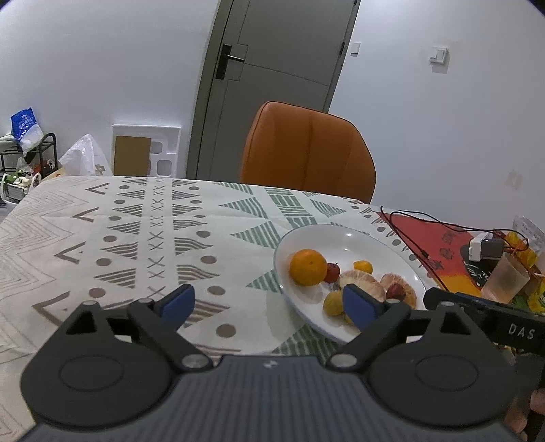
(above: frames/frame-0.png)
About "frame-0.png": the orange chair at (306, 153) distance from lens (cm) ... 76
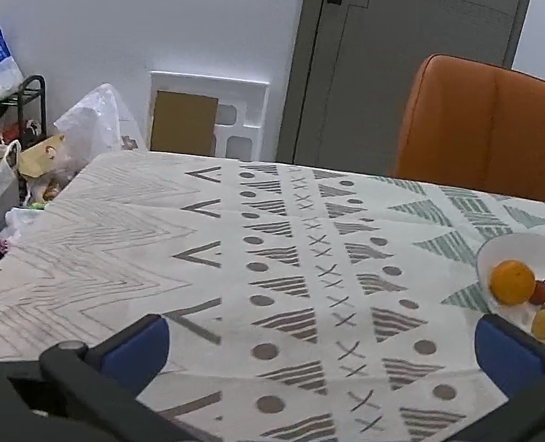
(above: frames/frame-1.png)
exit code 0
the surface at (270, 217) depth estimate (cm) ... 48
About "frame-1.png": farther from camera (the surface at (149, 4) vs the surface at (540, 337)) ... surface at (149, 4)
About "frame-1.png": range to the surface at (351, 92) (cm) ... 174
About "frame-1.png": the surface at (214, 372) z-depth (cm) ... 30
